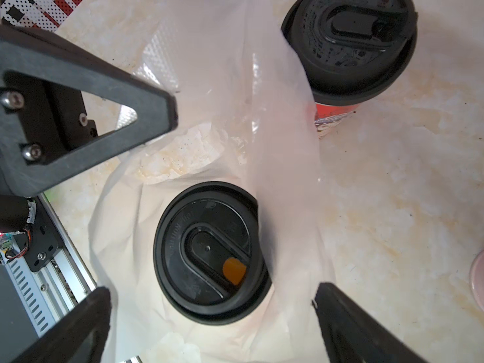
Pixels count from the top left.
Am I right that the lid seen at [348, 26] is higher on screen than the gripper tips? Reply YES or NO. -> YES.
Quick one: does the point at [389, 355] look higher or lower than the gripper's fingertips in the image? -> Lower.
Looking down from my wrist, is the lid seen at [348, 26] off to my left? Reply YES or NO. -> NO.
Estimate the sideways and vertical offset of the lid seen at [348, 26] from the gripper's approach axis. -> Right: 8.9 centimeters, up: 10.7 centimeters.
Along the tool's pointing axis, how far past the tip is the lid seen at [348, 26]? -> 11.0 centimeters.
